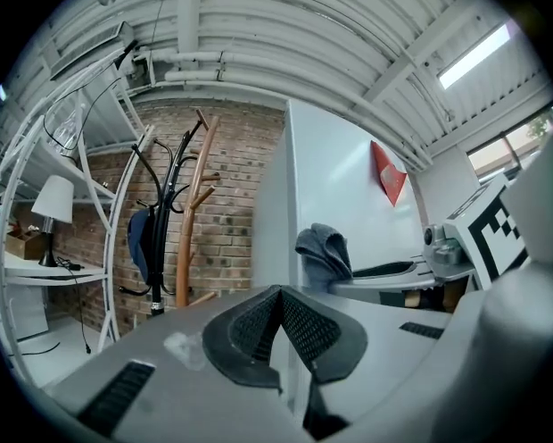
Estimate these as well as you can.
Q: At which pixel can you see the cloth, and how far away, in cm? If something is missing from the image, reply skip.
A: (324, 250), 12.3 centimetres
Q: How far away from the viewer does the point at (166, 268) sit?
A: 58.2 centimetres.
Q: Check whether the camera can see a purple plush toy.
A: No.
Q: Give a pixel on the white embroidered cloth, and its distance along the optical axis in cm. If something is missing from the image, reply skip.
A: skip
